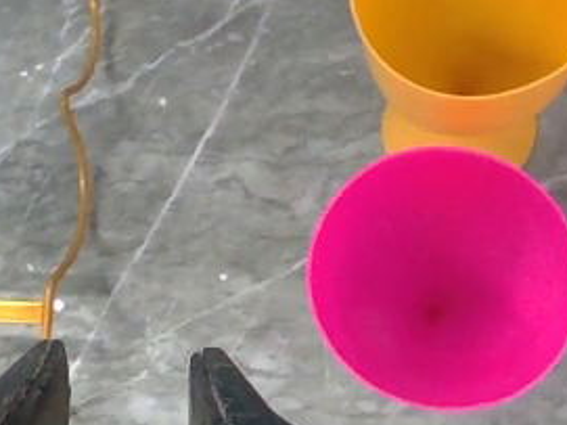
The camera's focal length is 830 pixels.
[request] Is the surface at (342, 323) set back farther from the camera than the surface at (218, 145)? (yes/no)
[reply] No
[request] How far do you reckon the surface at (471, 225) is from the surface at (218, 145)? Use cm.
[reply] 18.7 cm
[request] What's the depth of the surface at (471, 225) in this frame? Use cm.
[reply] 31.3 cm
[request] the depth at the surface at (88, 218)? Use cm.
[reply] 46.5 cm
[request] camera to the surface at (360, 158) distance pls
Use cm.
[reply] 44.8 cm
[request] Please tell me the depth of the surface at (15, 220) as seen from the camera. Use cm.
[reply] 47.3 cm
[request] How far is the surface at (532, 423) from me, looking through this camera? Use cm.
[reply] 40.8 cm
